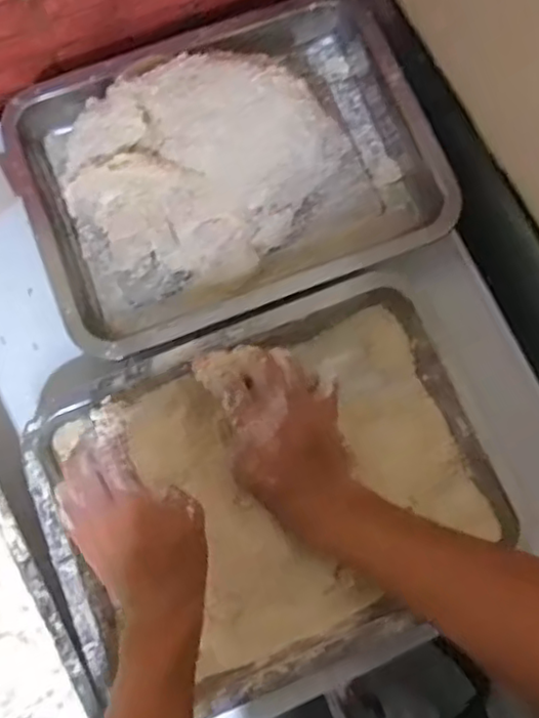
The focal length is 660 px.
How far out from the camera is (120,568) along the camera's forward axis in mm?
434

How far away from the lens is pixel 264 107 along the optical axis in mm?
501

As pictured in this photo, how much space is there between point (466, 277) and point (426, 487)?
0.188 m

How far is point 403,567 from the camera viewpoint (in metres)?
0.448

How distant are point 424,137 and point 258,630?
42.8cm

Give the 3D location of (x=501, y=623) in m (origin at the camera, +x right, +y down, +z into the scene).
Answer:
(0.136, 0.155, 0.400)

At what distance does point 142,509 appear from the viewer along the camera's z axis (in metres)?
0.436

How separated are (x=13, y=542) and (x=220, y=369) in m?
0.203

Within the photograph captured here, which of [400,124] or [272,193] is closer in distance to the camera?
[272,193]

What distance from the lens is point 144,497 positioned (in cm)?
43.9

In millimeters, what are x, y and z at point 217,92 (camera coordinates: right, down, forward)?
(-40, -204, 493)

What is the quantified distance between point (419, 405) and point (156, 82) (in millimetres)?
341

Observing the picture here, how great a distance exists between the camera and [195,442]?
55.0 cm

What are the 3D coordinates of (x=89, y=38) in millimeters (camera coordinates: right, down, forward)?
(-179, -320, 635)

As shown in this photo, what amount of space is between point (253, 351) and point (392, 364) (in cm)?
13.1

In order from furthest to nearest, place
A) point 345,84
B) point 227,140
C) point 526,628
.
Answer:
point 345,84 > point 227,140 > point 526,628

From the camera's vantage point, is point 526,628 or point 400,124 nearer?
point 526,628

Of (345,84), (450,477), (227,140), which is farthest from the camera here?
(345,84)

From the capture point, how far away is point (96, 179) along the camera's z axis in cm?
49.0

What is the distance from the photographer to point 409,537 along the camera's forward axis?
452 mm

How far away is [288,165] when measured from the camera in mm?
512

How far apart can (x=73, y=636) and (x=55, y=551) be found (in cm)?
6.3
